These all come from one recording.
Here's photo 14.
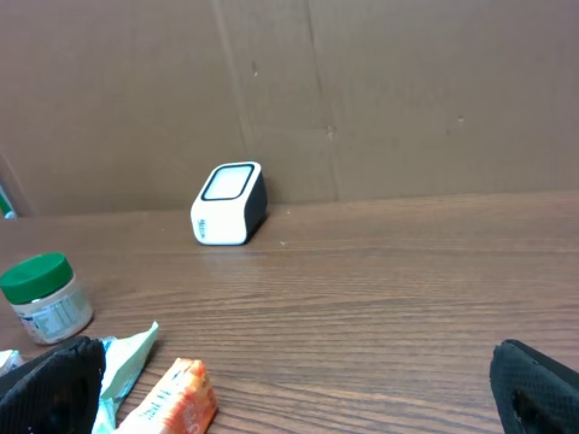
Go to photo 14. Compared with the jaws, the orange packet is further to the left in the image.
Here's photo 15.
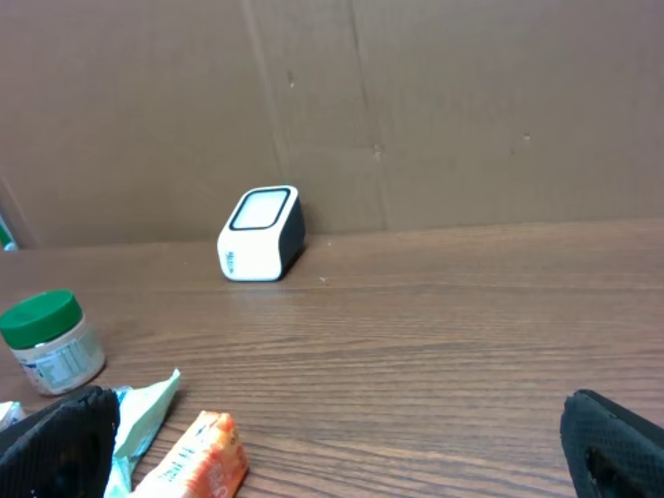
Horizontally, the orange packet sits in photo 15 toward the left.
